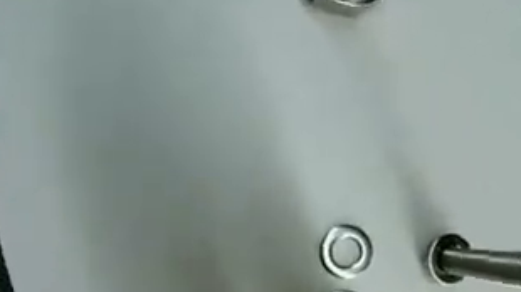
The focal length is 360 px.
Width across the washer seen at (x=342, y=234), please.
1.9 centimeters.
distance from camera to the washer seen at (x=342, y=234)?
12.5 centimeters.
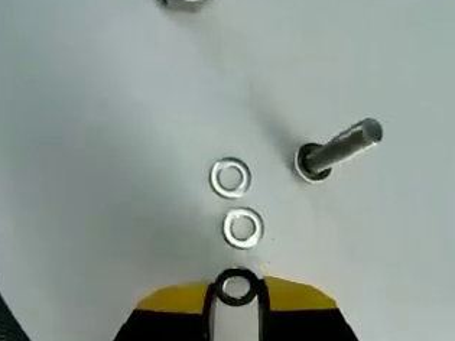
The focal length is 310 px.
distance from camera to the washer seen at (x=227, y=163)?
14.3 centimeters.
